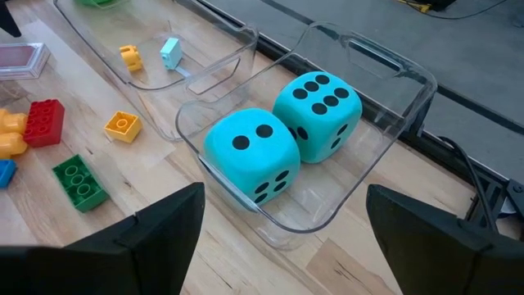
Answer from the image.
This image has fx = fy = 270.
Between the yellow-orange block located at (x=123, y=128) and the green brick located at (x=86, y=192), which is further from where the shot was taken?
The yellow-orange block
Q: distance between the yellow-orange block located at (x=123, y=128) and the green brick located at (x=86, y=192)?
9.4 centimetres
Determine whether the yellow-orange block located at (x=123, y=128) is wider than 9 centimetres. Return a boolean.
False
